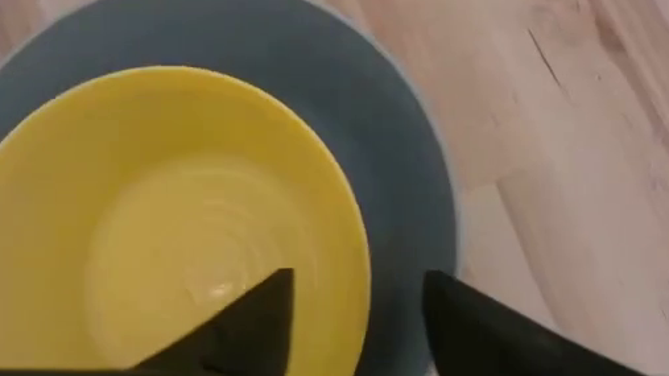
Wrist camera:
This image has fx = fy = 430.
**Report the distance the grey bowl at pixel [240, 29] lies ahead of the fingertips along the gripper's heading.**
6.0 centimeters.

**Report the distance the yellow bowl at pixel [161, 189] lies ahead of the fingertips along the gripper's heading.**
4.3 centimeters.

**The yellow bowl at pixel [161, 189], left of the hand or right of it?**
Left.

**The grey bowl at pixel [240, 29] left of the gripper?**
Yep.

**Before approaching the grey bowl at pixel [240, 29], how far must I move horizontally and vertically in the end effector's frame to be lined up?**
Left: 3.9 centimeters / up: 6.3 centimeters.

